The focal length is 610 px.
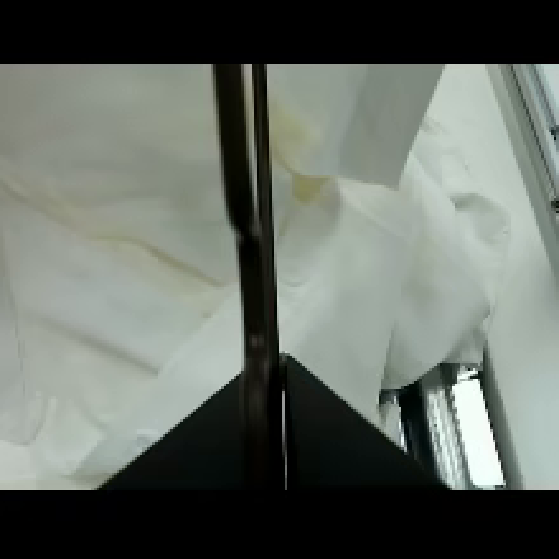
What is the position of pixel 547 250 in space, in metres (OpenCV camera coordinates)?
(0.172, -0.019, 0.397)

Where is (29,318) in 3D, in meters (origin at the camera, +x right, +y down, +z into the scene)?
(-0.125, 0.020, 0.302)

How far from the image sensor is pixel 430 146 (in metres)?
0.413

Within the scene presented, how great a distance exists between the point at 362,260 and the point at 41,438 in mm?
172

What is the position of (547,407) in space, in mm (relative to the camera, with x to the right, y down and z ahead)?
(151, 72, 348)

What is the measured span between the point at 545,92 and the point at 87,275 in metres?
0.355

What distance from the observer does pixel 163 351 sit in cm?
30.1

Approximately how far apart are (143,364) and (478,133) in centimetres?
28.3

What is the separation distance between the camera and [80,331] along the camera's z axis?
0.992 ft

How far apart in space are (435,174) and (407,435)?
17.5cm

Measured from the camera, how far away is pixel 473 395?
342 millimetres

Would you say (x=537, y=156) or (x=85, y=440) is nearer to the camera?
(x=85, y=440)

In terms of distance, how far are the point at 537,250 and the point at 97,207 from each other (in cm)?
27.2

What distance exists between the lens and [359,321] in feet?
0.938

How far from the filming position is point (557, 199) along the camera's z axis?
1.347 ft

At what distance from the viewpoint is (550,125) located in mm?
441

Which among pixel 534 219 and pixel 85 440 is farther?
pixel 534 219

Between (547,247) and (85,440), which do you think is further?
(547,247)

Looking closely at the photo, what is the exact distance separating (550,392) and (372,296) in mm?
138

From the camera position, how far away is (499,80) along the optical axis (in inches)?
18.06

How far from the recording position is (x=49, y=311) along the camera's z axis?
0.304 m
